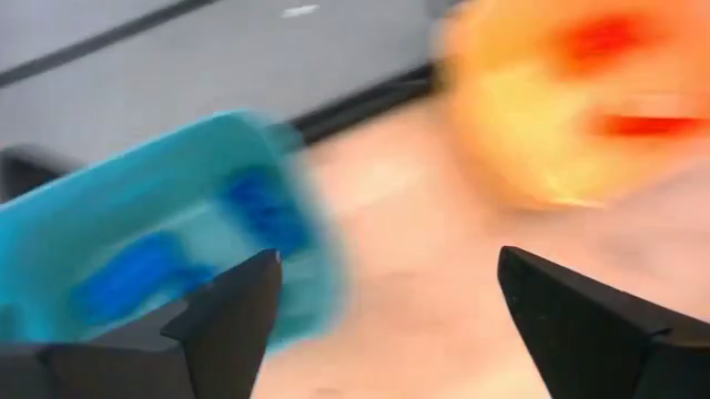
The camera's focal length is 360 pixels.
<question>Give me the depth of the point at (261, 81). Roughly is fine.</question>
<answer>32 cm.</answer>
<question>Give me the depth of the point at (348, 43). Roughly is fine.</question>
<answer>32 cm.</answer>
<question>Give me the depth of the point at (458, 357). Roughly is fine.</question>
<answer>24 cm.</answer>
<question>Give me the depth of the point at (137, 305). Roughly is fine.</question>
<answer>25 cm.</answer>
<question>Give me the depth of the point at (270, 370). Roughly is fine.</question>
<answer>25 cm.</answer>
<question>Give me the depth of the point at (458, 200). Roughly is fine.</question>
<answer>27 cm.</answer>
